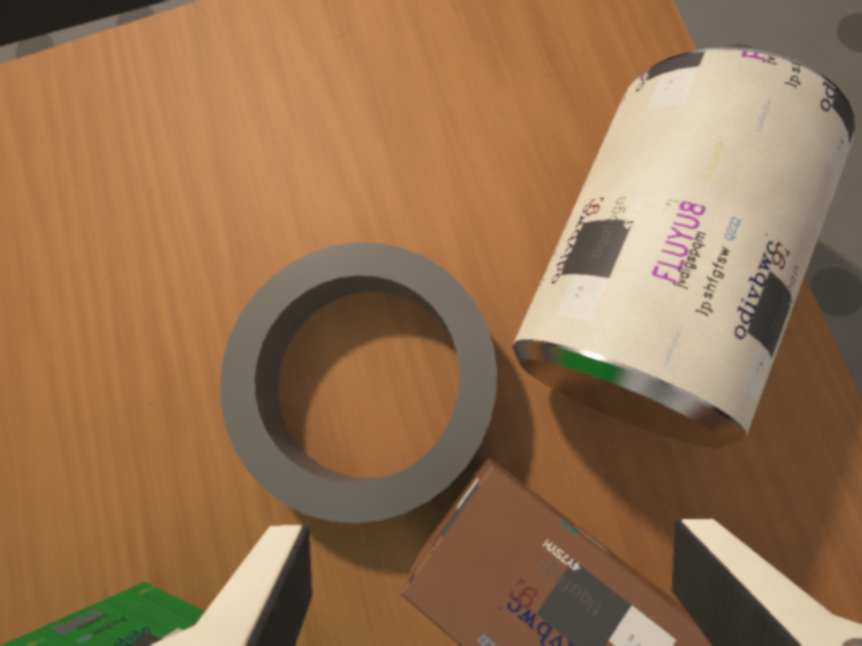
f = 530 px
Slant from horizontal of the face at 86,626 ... 90 degrees
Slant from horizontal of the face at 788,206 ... 26 degrees
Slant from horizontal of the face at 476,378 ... 0 degrees
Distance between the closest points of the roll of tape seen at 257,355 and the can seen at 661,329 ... 0.8 centimeters
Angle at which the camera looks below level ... 77 degrees
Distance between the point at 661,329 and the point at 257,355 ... 13.9 centimeters
